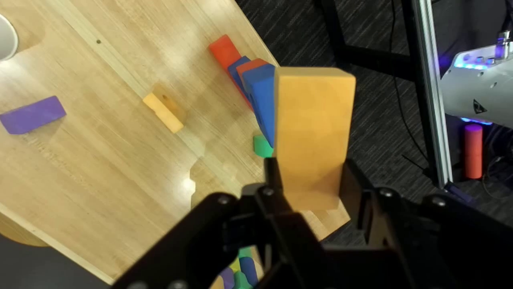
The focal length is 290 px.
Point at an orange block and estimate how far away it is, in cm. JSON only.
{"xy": [223, 49], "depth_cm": 49.2}
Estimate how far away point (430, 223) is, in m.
0.114
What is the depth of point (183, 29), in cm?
50.5
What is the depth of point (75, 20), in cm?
47.8
